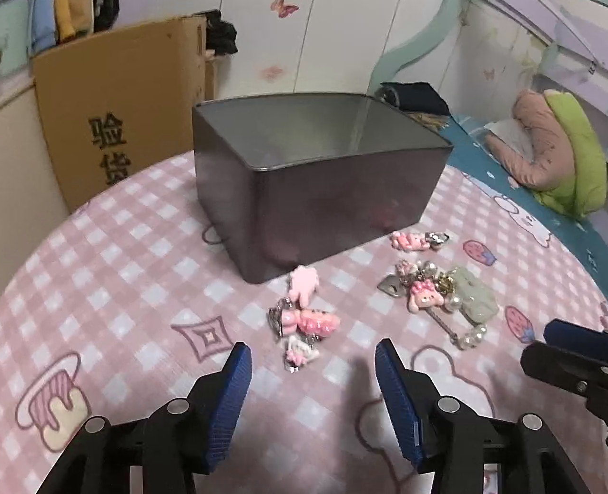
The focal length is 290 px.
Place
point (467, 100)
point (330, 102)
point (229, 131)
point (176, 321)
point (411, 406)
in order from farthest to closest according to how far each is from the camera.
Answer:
point (467, 100) → point (330, 102) → point (229, 131) → point (176, 321) → point (411, 406)

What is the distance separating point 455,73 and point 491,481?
1833mm

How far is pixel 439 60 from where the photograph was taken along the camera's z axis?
125.6 cm

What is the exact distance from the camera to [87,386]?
0.097 metres

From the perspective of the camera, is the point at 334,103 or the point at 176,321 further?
the point at 334,103

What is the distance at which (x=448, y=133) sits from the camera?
1305 mm

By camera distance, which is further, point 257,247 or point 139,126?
point 139,126

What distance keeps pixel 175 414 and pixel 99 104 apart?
2.619ft

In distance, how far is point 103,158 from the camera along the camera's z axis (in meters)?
0.660

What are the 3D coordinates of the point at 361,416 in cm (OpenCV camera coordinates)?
(2.5, 7.3, 11.0)

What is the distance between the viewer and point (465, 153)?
1.170m

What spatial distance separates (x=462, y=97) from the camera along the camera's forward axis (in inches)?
56.19

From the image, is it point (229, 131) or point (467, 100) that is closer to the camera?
point (229, 131)

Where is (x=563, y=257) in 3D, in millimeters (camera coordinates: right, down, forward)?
(287, 1, 232)

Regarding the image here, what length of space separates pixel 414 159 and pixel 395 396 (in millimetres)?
126

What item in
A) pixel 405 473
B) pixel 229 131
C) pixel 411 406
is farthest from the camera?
pixel 229 131

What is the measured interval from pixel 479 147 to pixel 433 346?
1554 millimetres

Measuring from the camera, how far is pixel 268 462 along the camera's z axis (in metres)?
0.092

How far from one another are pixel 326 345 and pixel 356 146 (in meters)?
0.185

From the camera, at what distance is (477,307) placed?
15.4 cm

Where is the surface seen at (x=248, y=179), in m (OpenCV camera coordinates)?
(-0.021, -0.026, 0.110)

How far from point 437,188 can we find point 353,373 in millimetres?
208

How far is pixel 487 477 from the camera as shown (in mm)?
87
